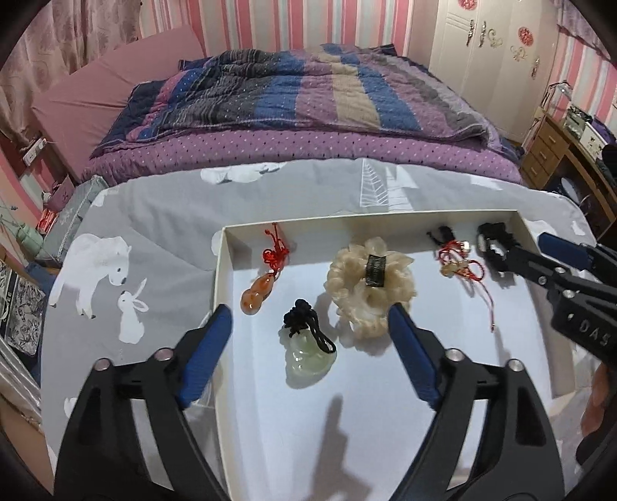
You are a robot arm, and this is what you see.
Q1. I need to know if the surface at (393, 151) is closer than 40 cm to the camera. Reply YES or NO.
A1. NO

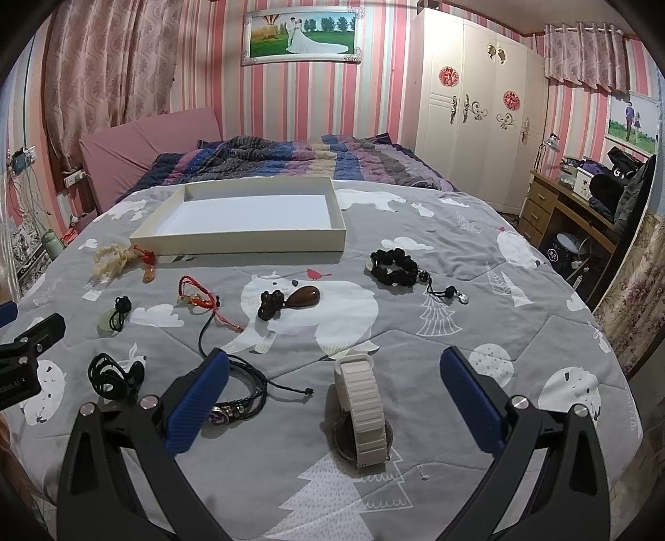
Q2. I need to know if the surface at (285, 380) is closer than 9 cm to the camera. Reply YES or NO.
A2. NO

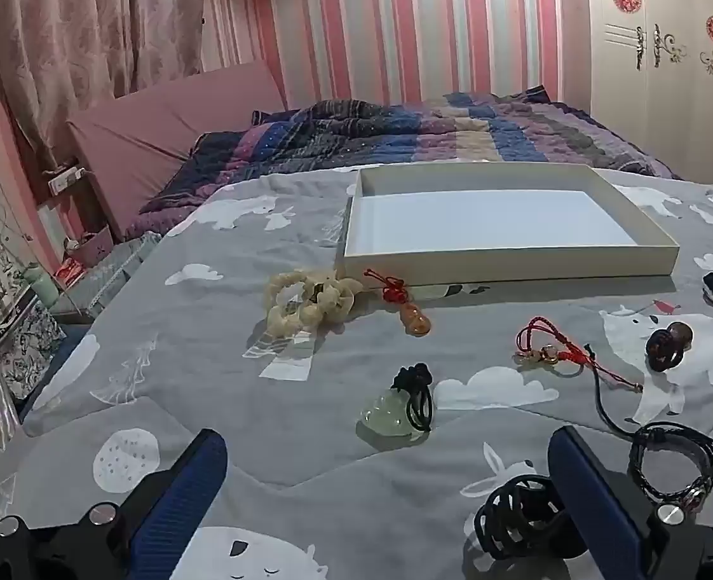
Q3. I need to know if the surface at (649, 142) is closer than 90 cm to the camera. Reply YES or NO.
A3. NO

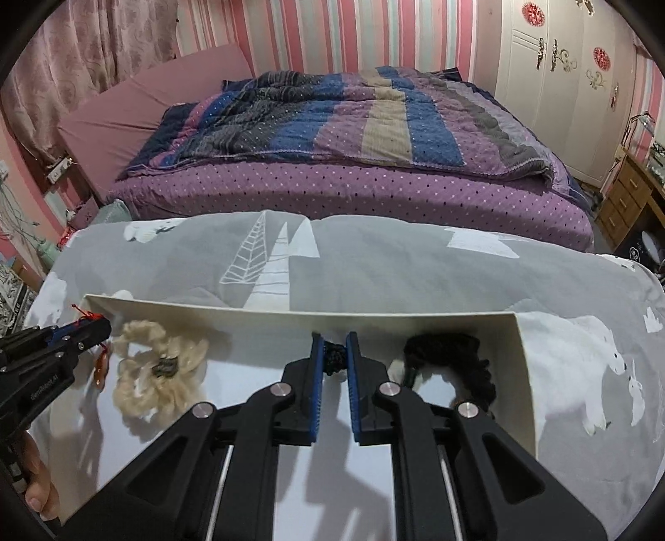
Q4. I need to know if the surface at (415, 157) is closer than 90 cm to the camera. Reply YES or NO.
A4. YES

